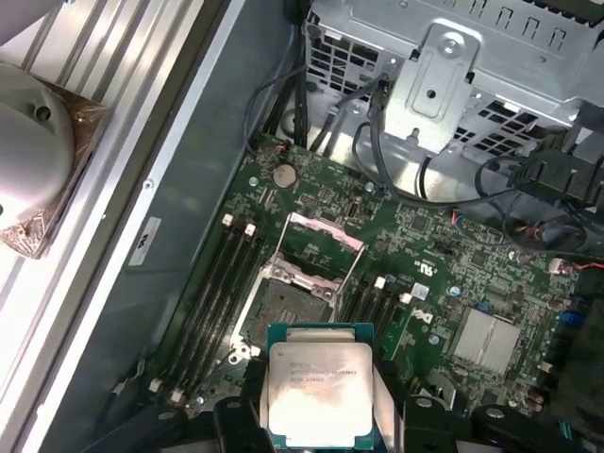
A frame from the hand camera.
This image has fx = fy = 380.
Question: Give me the range from the camera to the raised cover located at (343, 237). Use centimeters.
Answer: around 32.2 cm

Question: How far from the raised cover located at (343, 237) is the cpu located at (320, 391) (centimeters)?
Answer: around 18.1 cm

Question: Does the gap between the lens and the point at (270, 108) exceed 10 cm?
Answer: yep

